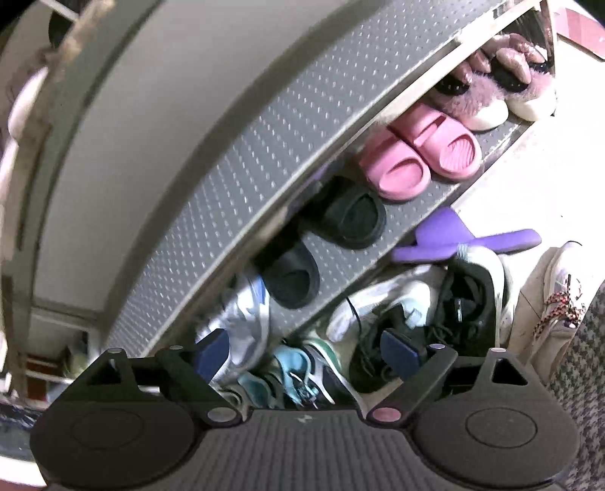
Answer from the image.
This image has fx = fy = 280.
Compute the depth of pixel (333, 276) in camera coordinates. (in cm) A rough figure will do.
54 cm

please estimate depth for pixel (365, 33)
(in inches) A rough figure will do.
12 in

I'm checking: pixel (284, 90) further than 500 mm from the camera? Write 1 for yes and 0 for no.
0

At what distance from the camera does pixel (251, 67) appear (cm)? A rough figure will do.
42 cm

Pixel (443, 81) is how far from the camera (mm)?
364 mm

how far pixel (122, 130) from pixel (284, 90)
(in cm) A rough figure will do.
31 cm

